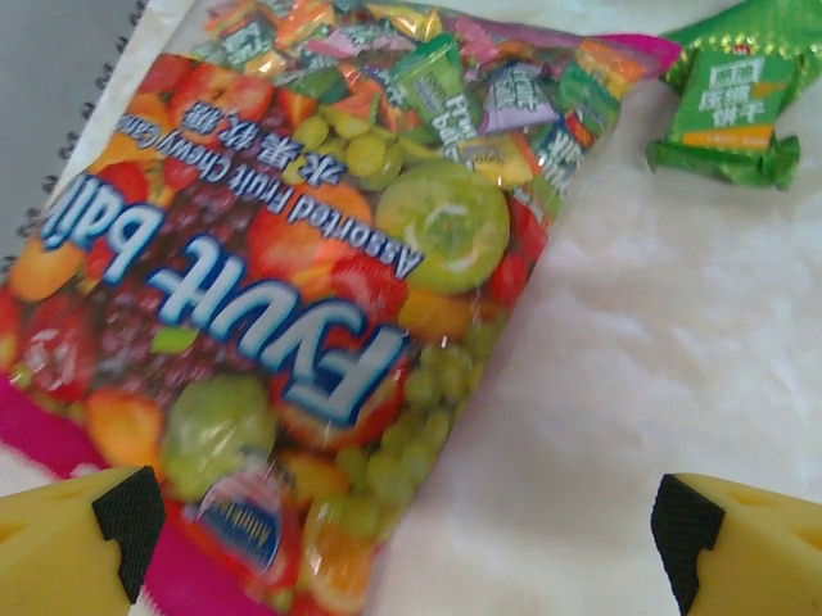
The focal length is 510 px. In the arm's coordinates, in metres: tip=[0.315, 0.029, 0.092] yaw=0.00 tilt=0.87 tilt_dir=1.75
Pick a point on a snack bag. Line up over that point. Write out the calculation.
Snack bag: pixel (297, 295)
Going straight down, the gripper lands at: (456, 507)
Gap right in the picture ~ -0.042 m
Gap up in the picture ~ 0.060 m
Picture right, in the arm's axes = (cos(yaw), sin(yaw)) = (cos(0.00), sin(0.00)) = (1.000, 0.000)
Picture up, in the arm's axes = (-sin(yaw), cos(yaw)) = (0.000, 1.000)
Move = gap right * picture right + gap up * picture up = -0.042 * (1.000, 0.000) + 0.060 * (0.000, 1.000) = (-0.042, 0.060) m
Target = tip + move = (0.315, 0.029) + (-0.042, 0.060) = (0.273, 0.089) m
Length of the move = sqrt((-0.042)**2 + 0.060**2) = 0.073 m
Already lined up (within 0.02 m)? 0.073 >= 0.02, so no
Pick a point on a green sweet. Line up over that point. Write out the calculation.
Green sweet: pixel (726, 108)
Going straight down, the gripper lands at: (456, 507)
Gap right in the picture ~ 0.101 m
Gap up in the picture ~ 0.129 m
Picture right, in the arm's axes = (cos(yaw), sin(yaw)) = (cos(0.00), sin(0.00)) = (1.000, 0.000)
Picture up, in the arm's axes = (-sin(yaw), cos(yaw)) = (0.000, 1.000)
Move = gap right * picture right + gap up * picture up = 0.101 * (1.000, 0.000) + 0.129 * (0.000, 1.000) = (0.101, 0.129) m
Target = tip + move = (0.315, 0.029) + (0.101, 0.129) = (0.416, 0.158) m
Length of the move = sqrt(0.101**2 + 0.129**2) = 0.164 m
Already lined up (within 0.02 m)? 0.164 >= 0.02, so no
